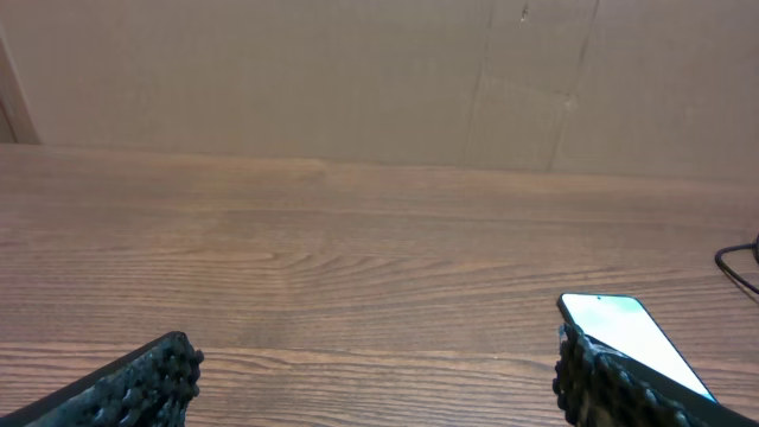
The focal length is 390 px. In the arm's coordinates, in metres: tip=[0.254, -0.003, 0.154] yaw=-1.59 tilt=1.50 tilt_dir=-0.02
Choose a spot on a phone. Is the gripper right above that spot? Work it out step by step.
Phone: at (612, 318)
Going straight down, the gripper lands: below the image
Gap right in the image ≈ 0.219 m
Gap up in the image ≈ 0.181 m
Image right, in the arm's axes = (cos(yaw), sin(yaw)) = (cos(-1.59), sin(-1.59)) = (-0.019, -1.000)
Image up, in the arm's axes = (-sin(yaw), cos(yaw)) = (1.000, -0.019)
Move = gap right · image right + gap up · image up = 0.219 · (-0.019, -1.000) + 0.181 · (1.000, -0.019) = (0.177, -0.222) m
Goal = tip + move = (0.254, -0.003) + (0.177, -0.222) = (0.431, -0.225) m
Length of the move = √(0.177² + (-0.222)²) = 0.284 m
Lined up (within 0.02 m)? 0.284 ≥ 0.02, so no
